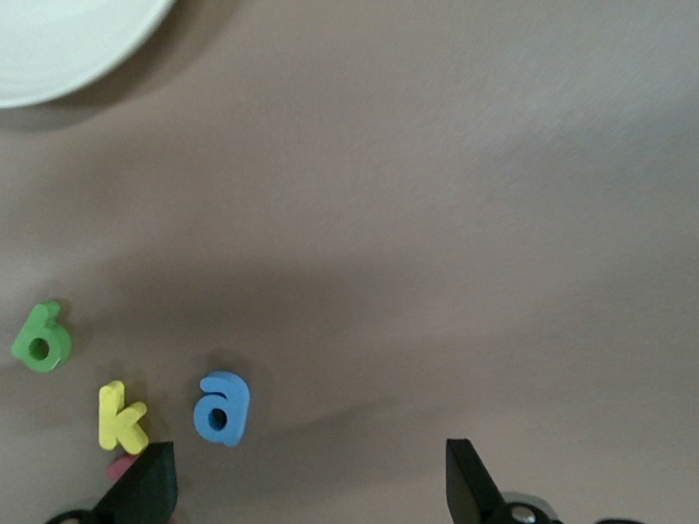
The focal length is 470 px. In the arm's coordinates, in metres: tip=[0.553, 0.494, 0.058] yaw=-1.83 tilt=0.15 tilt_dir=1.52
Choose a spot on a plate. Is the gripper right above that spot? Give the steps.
Plate: at (30, 47)
Going straight down, the gripper lands at: (333, 391)
Gap right in the image: about -0.129 m
Gap up in the image: about 0.156 m
Image right, in the arm's axes = (cos(yaw), sin(yaw)) = (cos(-1.83), sin(-1.83)) = (-0.256, -0.967)
Image up, in the arm's axes = (-sin(yaw), cos(yaw)) = (0.967, -0.256)
Move = gap right * image right + gap up * image up = -0.129 * (-0.256, -0.967) + 0.156 * (0.967, -0.256) = (0.184, 0.085) m
Target = tip + move = (0.553, 0.494) + (0.184, 0.085) = (0.737, 0.579) m
Length of the move = sqrt(0.184^2 + 0.085^2) = 0.203 m
Lined up (within 0.02 m)? 0.203 >= 0.02, so no
